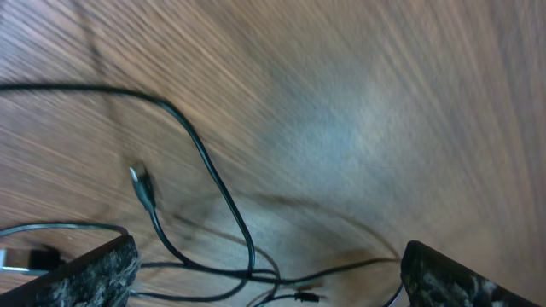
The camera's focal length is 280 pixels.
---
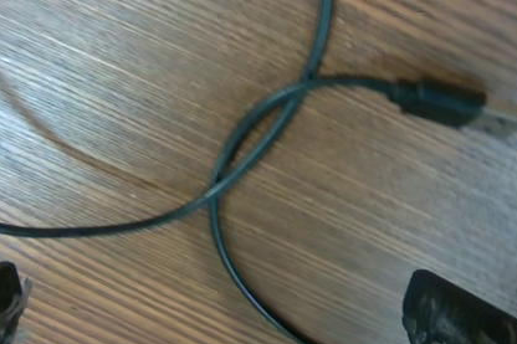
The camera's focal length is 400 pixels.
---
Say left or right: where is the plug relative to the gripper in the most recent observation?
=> right
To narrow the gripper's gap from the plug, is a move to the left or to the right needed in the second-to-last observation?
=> left
